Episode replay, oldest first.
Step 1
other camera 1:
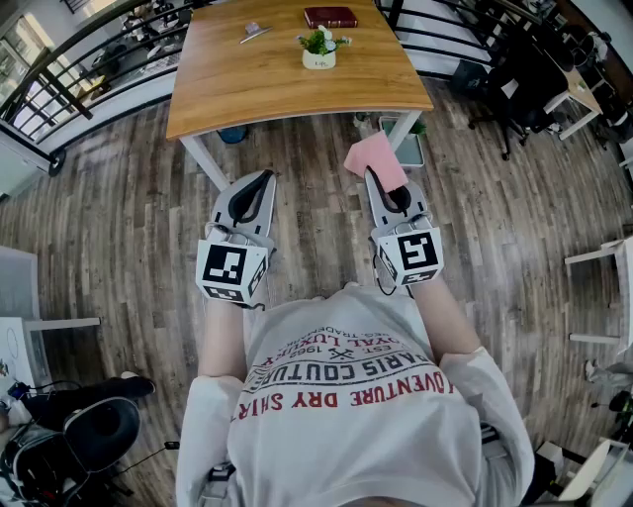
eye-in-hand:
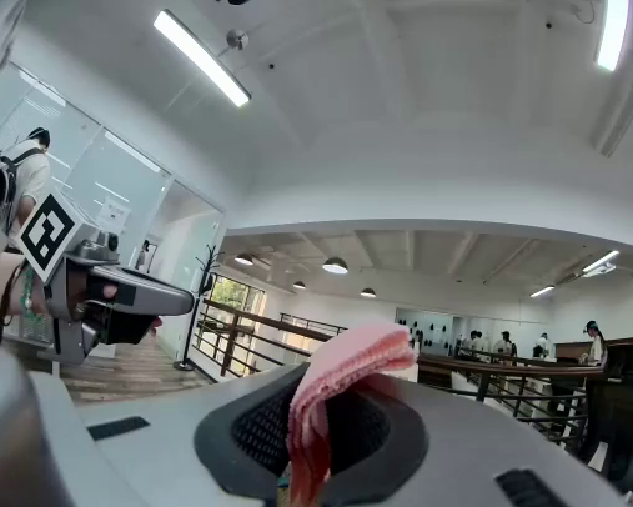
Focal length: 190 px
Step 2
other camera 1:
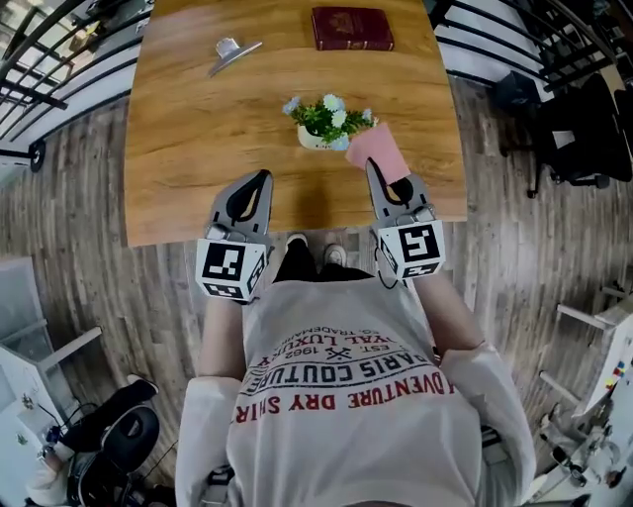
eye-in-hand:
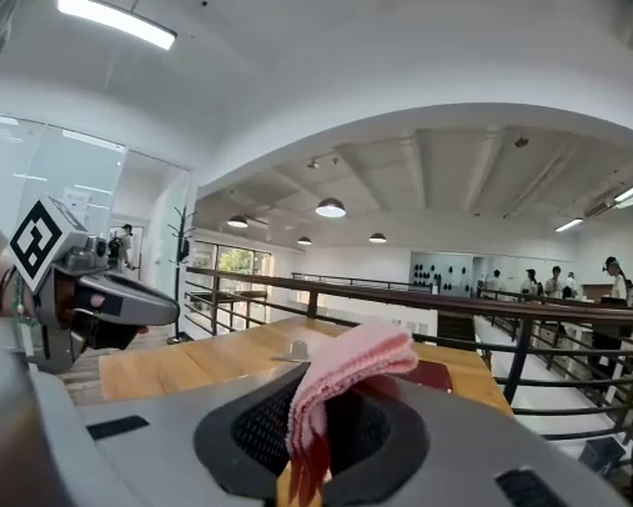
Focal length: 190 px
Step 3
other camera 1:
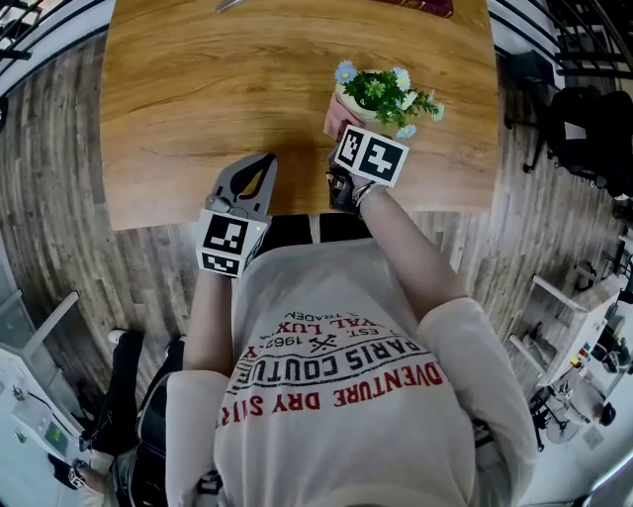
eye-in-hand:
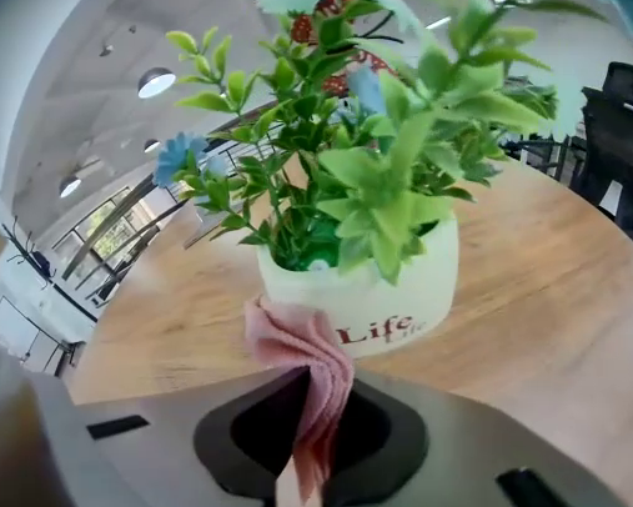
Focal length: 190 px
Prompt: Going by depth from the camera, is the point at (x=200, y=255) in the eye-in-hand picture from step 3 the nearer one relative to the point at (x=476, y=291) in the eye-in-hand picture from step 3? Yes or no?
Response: no

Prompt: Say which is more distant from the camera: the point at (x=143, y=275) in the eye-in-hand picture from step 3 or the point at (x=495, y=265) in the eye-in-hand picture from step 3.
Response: Between the point at (x=143, y=275) in the eye-in-hand picture from step 3 and the point at (x=495, y=265) in the eye-in-hand picture from step 3, the object deeper in the scene is the point at (x=143, y=275) in the eye-in-hand picture from step 3.

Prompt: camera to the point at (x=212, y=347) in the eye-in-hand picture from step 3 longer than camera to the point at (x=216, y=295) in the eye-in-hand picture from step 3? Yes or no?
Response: no

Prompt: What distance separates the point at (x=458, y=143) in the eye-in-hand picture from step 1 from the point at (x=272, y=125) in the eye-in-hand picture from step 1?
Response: The segment joining the point at (x=458, y=143) in the eye-in-hand picture from step 1 and the point at (x=272, y=125) in the eye-in-hand picture from step 1 has a length of 2.36 metres.

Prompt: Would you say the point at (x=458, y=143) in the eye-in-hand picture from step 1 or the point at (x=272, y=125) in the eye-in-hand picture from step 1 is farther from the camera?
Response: Between the point at (x=458, y=143) in the eye-in-hand picture from step 1 and the point at (x=272, y=125) in the eye-in-hand picture from step 1, the more distant from the lens is the point at (x=272, y=125) in the eye-in-hand picture from step 1.

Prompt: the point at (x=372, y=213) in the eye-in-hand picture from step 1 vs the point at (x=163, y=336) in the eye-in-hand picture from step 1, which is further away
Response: Of the point at (x=372, y=213) in the eye-in-hand picture from step 1 and the point at (x=163, y=336) in the eye-in-hand picture from step 1, the one farther from the camera is the point at (x=163, y=336) in the eye-in-hand picture from step 1.

